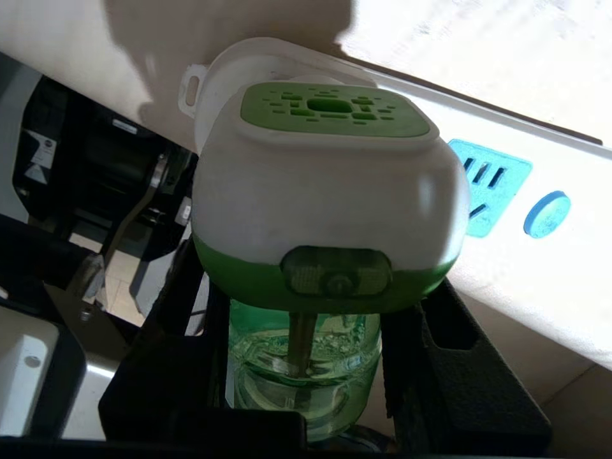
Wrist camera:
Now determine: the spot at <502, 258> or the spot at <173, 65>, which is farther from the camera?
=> The spot at <502, 258>
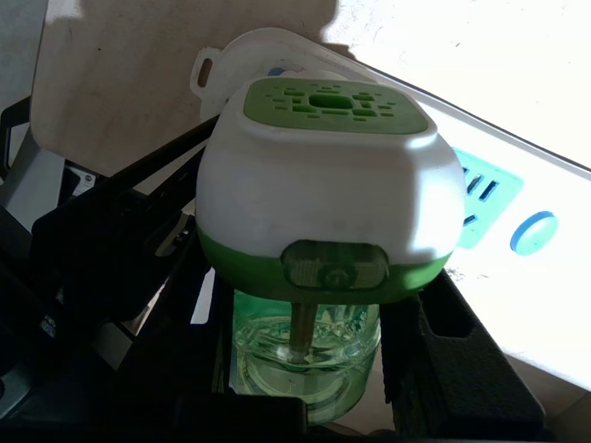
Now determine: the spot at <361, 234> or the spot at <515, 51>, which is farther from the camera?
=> The spot at <515, 51>
